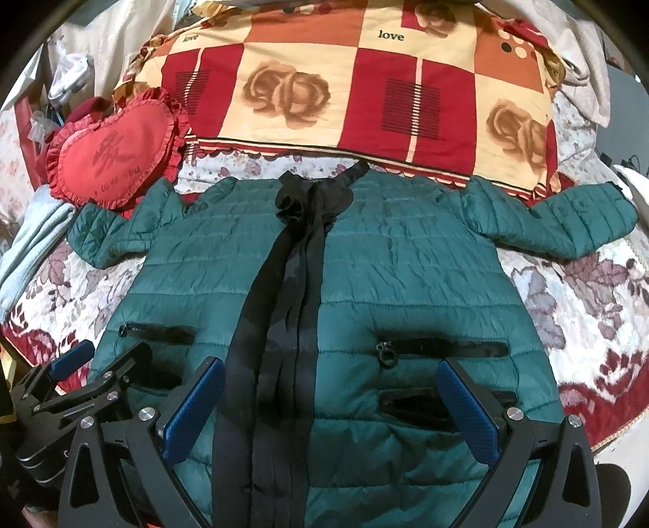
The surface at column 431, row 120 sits 39.8 cm from the camera.
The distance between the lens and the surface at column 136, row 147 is 40.9 cm.
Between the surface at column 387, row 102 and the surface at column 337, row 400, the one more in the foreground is the surface at column 337, row 400.
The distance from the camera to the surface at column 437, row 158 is 42.1 cm.
